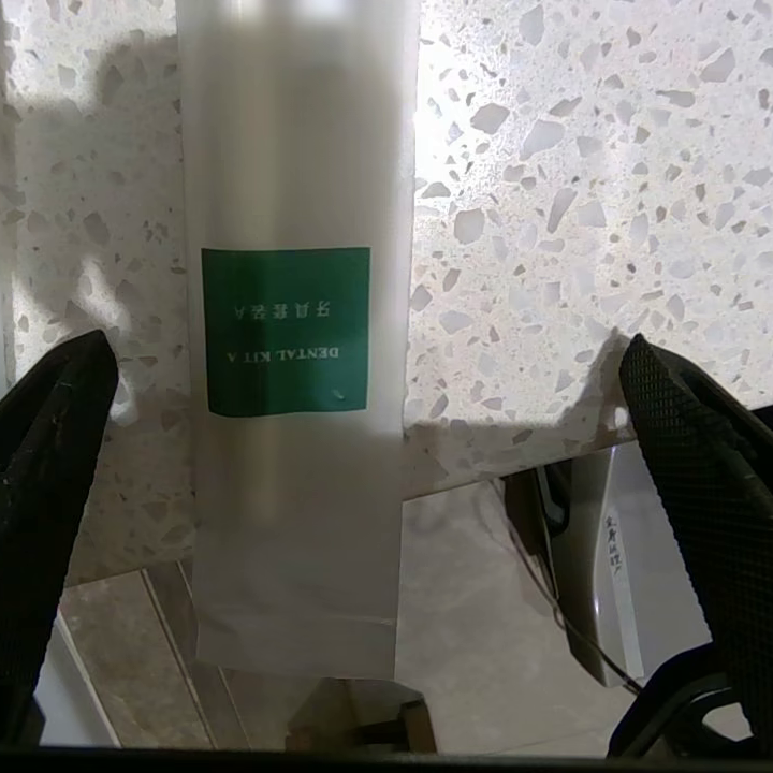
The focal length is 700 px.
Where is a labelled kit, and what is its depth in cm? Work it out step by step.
Pixel: (291, 332)
Edges: (190, 339), (406, 339)
Size in the image = 406 - 190 = 216 px
Actual size: about 3.6 cm
Depth = focal length * actual size / size in the image = 700 * 3.6 / 216 = 11.7 cm
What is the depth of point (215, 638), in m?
0.142
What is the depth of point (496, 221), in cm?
12.2
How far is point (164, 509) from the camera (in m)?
0.138
